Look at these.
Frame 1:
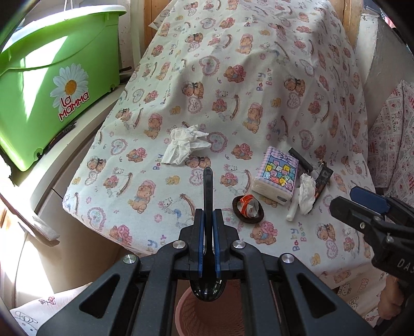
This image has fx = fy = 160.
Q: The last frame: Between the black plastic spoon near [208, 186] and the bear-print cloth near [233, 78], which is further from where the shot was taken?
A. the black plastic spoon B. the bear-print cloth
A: B. the bear-print cloth
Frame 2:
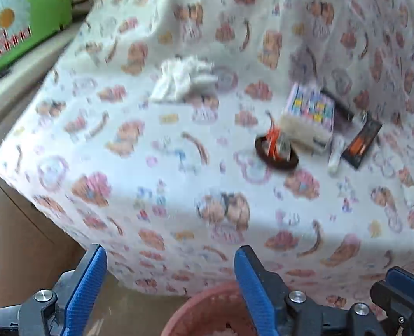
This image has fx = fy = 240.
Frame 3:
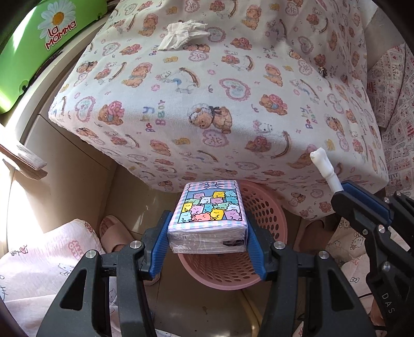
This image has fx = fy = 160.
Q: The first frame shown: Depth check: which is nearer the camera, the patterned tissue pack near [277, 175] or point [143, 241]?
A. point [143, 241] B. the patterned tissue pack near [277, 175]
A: A. point [143, 241]
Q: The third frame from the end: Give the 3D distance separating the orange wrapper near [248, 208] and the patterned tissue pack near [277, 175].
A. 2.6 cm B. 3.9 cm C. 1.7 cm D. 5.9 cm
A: D. 5.9 cm
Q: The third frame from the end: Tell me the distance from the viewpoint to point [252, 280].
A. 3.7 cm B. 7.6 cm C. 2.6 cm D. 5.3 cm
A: D. 5.3 cm
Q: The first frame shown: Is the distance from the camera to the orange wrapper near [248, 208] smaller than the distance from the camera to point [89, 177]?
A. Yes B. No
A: A. Yes
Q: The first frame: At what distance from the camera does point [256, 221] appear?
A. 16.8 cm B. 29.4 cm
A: A. 16.8 cm
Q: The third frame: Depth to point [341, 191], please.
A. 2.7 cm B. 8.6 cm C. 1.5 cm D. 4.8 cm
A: B. 8.6 cm
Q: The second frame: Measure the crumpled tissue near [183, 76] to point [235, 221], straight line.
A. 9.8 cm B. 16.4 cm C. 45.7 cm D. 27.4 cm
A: B. 16.4 cm
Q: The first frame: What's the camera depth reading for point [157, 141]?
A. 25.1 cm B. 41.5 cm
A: A. 25.1 cm
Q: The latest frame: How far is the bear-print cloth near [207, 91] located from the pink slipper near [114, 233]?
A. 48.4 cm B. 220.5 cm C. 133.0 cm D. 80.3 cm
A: A. 48.4 cm
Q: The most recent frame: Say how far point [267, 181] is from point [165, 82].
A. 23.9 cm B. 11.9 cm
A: A. 23.9 cm
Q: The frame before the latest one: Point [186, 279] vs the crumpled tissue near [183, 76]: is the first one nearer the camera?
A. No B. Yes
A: A. No
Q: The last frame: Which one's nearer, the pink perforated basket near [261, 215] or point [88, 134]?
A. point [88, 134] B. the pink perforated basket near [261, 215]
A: A. point [88, 134]
